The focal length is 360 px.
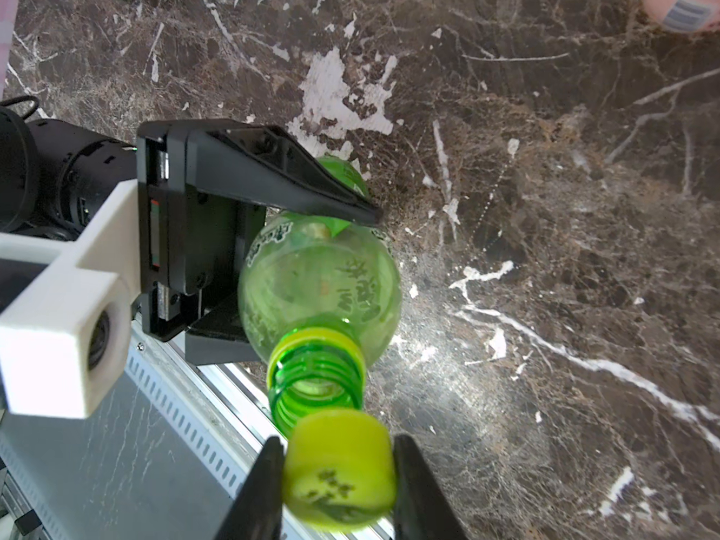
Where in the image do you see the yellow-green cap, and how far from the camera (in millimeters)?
[338,479], 82 millimeters

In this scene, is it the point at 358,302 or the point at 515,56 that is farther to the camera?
the point at 515,56

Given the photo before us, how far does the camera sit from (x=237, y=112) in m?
0.339

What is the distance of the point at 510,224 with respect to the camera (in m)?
0.268

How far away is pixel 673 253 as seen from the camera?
0.237 m

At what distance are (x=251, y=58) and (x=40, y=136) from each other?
198 mm

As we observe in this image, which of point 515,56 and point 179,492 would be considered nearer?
point 515,56

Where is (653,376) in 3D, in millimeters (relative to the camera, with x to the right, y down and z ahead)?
(189, 64, 252)

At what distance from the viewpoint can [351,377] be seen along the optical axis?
0.115m

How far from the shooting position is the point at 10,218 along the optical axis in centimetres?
15.7

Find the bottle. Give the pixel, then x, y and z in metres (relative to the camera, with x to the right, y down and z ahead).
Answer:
[321, 285], at (-0.014, 0.005, 0.131)

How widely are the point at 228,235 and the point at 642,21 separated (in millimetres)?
271

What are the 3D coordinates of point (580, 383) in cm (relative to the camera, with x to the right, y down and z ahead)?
(15.3, 7.3, 26.9)

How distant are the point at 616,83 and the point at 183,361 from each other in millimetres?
461

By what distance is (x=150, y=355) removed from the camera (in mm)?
431

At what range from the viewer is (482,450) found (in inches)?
11.88

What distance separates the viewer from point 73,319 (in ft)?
0.302

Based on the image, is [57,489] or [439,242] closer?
[439,242]

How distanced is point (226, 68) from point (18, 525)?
2.567ft
